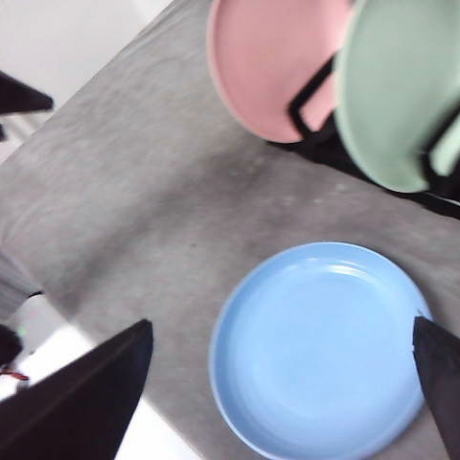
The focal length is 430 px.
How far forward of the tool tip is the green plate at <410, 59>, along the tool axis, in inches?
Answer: about 13.0 inches
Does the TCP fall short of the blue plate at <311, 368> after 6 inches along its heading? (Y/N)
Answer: Y
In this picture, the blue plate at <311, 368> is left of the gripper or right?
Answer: right
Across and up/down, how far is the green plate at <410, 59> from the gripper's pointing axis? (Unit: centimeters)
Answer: 11.9 centimeters to the right, 7.3 centimeters up
